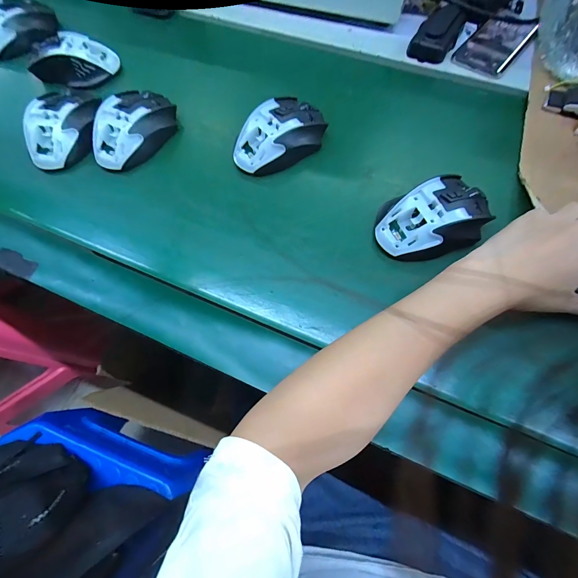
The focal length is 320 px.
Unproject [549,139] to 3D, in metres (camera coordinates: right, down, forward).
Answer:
(0.316, -0.182, 0.383)

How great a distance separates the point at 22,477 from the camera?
1.187ft

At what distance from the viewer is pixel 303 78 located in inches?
26.82

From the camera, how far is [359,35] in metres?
0.466

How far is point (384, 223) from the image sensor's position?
0.314 metres

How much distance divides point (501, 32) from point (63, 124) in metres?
0.586

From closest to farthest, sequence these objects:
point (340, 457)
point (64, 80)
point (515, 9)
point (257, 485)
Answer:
point (257, 485) < point (340, 457) < point (64, 80) < point (515, 9)

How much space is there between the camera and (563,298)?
245mm

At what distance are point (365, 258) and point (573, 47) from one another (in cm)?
38.3

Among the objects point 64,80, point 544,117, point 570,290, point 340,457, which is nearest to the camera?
point 340,457

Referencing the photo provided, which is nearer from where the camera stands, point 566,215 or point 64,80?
point 566,215

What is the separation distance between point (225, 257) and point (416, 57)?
38.5 cm

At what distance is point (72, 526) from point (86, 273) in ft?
0.985

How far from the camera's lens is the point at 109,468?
0.416 m

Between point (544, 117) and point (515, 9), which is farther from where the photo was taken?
point (515, 9)

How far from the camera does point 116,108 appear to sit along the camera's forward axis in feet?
1.168

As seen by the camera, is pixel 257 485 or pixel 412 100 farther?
pixel 412 100

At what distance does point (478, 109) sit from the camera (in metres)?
0.440

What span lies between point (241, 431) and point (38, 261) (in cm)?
26.4

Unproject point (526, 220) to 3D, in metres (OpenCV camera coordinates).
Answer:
(0.198, -0.057, 0.263)

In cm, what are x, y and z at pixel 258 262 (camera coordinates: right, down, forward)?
(-3.1, -2.7, 31.7)

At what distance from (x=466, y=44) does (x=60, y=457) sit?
2.462 ft

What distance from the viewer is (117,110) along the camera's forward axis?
355 mm
